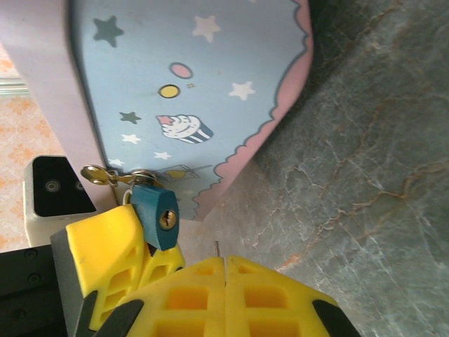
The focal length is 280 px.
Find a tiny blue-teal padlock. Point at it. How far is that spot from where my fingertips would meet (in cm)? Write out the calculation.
Where the fingertips would meet: at (228, 269), depth ≈ 9.3 cm
Tiny blue-teal padlock: at (155, 203), depth ≈ 11.1 cm
Ahead = object depth − fingertip depth = 11.1 − 9.3 = 1.8 cm
Right of the fingertips ≈ -2.9 cm
Down from the fingertips ≈ -2.0 cm
Total distance = √(ahead² + right² + down²) = √(1.8² + (-2.9)² + (-2.0)²) = 4.0 cm
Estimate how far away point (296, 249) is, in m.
0.162
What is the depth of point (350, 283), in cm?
12.3
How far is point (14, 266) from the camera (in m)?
0.147
